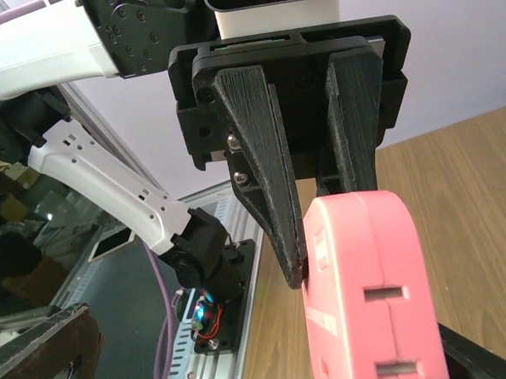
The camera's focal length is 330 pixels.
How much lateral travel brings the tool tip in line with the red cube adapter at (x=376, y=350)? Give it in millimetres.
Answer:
24 millimetres to the right
